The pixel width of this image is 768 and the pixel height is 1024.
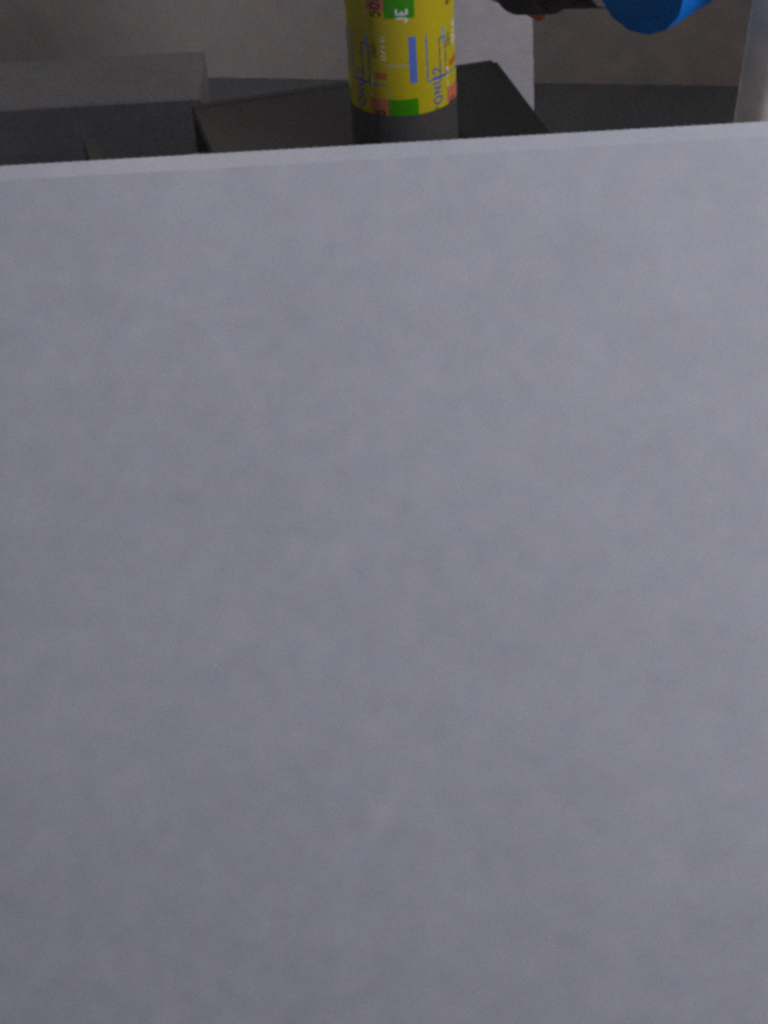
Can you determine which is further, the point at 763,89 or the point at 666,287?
the point at 763,89

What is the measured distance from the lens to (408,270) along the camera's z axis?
138.3cm

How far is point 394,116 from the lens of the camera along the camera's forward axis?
1897 millimetres

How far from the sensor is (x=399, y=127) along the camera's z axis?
1.901m

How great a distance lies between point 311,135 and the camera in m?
1.969

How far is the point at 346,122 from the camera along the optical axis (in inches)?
78.22

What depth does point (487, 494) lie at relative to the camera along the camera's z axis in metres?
1.472

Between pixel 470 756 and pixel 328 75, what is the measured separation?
3593 mm

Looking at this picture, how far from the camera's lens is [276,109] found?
2016 mm

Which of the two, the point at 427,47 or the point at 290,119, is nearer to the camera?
the point at 427,47

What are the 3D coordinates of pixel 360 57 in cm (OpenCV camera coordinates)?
(-1.9, -36.4, 188.3)

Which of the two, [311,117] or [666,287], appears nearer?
[666,287]

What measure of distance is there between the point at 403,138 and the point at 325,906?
634 mm

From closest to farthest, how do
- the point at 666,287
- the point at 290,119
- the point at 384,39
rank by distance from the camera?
the point at 666,287 < the point at 384,39 < the point at 290,119

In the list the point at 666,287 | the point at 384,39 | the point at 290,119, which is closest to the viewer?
the point at 666,287

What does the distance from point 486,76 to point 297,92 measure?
166mm

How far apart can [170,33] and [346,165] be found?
3.783m

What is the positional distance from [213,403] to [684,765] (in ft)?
1.394

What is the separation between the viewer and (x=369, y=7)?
1.851m

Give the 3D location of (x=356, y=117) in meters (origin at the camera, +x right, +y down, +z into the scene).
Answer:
(-0.023, -0.323, 1.922)

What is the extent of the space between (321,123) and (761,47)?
0.372 m

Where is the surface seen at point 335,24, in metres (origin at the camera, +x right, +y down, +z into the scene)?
(-0.102, -1.025, 4.939)

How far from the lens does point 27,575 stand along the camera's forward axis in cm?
149.8
